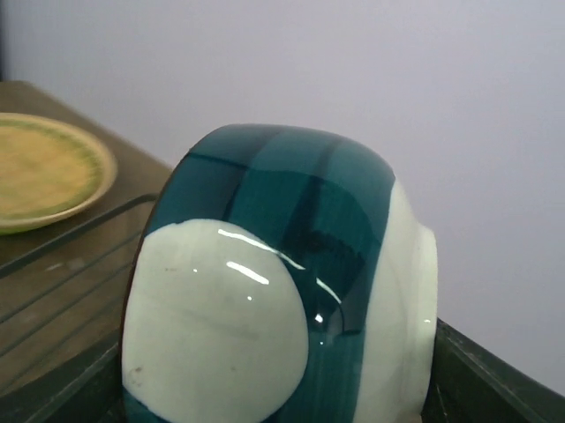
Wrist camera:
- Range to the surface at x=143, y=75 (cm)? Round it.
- about 51 centimetres
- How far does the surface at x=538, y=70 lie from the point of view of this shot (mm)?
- about 338 millimetres
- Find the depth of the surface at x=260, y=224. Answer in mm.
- about 66 millimetres
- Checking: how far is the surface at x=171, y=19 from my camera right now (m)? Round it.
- about 0.46 metres
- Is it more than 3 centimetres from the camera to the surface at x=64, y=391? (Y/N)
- Y
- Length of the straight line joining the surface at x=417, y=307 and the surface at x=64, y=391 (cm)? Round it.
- about 7 centimetres
